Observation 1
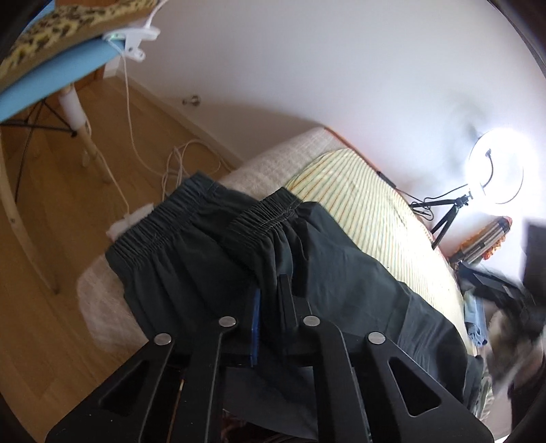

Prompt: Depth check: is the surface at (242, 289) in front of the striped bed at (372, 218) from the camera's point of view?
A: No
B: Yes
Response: B

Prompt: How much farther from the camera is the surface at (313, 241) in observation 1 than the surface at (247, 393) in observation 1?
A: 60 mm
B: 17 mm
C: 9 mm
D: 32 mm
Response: A

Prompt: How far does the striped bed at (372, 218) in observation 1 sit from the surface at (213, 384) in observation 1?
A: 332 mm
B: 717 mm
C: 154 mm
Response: A

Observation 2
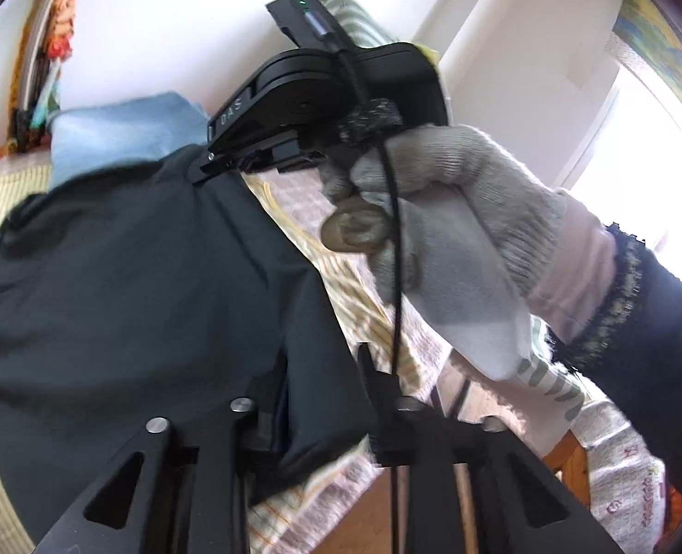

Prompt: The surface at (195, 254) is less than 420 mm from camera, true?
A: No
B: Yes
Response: B

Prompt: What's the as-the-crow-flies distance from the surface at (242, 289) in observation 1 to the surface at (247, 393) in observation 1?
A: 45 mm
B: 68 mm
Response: B

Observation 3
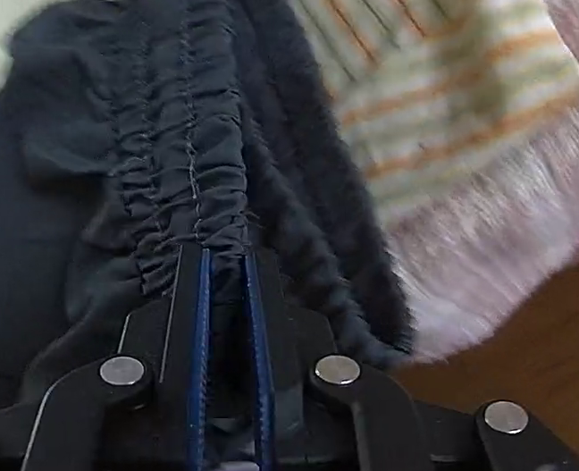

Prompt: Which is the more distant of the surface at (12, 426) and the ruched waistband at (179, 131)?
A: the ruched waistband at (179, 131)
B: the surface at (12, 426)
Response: A

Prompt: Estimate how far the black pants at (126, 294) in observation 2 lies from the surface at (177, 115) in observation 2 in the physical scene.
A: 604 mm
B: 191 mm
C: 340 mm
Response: C

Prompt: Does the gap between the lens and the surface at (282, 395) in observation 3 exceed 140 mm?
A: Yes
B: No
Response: B

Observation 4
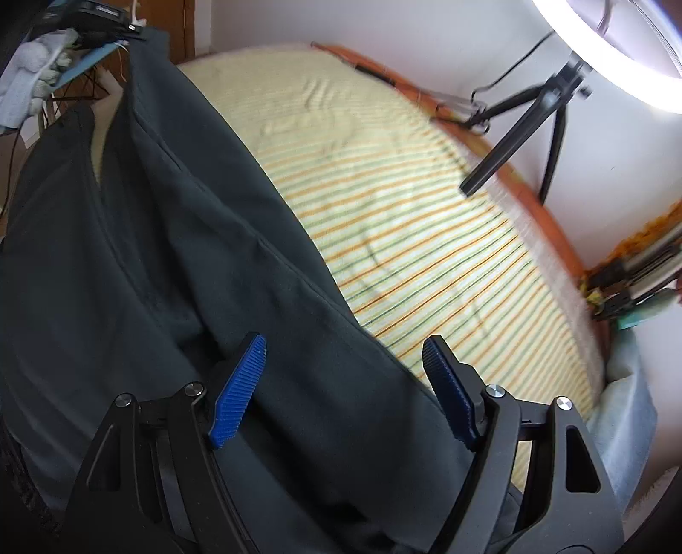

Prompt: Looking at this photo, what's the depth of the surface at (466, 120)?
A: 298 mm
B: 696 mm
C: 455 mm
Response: A

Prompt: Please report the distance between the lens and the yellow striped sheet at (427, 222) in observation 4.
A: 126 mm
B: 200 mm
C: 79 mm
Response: B

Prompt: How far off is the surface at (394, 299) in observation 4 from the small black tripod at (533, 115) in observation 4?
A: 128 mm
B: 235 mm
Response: B

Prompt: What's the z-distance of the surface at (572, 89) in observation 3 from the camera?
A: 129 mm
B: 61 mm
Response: A

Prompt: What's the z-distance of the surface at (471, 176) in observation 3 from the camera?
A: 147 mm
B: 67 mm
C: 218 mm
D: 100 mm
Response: A

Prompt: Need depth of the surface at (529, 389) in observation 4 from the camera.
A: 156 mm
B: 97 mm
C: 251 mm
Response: A

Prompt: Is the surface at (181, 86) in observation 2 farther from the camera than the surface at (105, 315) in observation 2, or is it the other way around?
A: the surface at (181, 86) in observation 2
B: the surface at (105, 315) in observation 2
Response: A

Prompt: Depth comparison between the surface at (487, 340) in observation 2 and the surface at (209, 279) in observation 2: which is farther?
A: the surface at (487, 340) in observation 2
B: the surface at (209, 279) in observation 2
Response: B

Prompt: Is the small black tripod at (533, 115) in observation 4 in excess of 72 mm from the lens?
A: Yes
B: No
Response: A

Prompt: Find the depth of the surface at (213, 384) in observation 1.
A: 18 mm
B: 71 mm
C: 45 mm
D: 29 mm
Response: C

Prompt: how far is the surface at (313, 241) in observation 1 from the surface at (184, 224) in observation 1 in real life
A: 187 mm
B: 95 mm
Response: B

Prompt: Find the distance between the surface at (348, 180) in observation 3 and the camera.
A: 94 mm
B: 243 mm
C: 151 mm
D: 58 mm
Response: C

